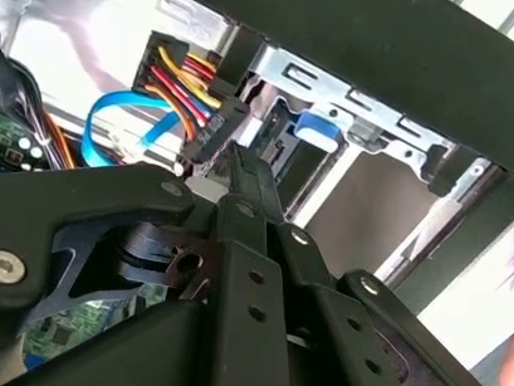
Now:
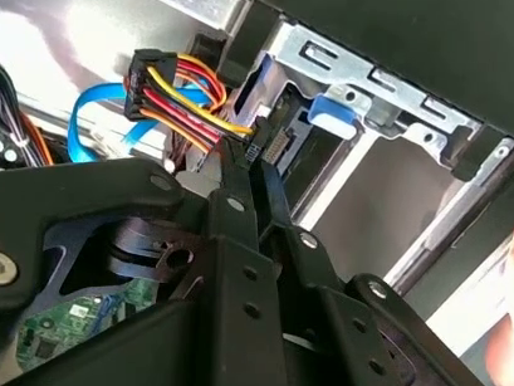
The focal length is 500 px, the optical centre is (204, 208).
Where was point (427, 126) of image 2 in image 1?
[405, 143]
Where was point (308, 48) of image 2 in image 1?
[290, 69]
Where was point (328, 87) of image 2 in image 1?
[312, 104]
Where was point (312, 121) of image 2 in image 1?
[297, 134]
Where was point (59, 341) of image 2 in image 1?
[75, 329]
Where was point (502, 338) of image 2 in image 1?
out of view
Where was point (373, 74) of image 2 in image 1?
[351, 95]
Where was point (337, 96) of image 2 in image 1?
[321, 112]
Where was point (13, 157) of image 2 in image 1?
[38, 154]
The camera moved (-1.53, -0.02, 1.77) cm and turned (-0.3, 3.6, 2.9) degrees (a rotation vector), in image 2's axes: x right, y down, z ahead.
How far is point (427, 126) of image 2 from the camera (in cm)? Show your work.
Same point in image 1: (405, 143)
Lens distortion: small
With the camera's turn undone = (405, 143) rotated by (0.3, -3.6, -2.9) degrees = (366, 133)
Shift in x = 366 - 427 = -61 px
Pixels from centre = 366 - 204 = 162 px
Depth = (focal length * move right - pixels from centre * move ahead) / shift = (500 * (-1.53) - 162 * 1.77) / (-61) = (-765 - 286.74) / (-61) = -1051.74 / (-61) = 17.2 cm
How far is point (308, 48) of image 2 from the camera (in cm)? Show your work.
Same point in image 1: (290, 69)
Lens distortion: small
With the camera's turn undone = (290, 69) rotated by (0.3, -3.6, -2.9) degrees = (251, 64)
Shift in x = 251 - 308 = -57 px
Pixels from centre = 251 - 204 = 47 px
Depth = (focal length * move right - pixels from centre * move ahead) / shift = (500 * (-1.53) - 47 * 1.77) / (-57) = (-765 - 83.19) / (-57) = -848.19 / (-57) = 14.9 cm
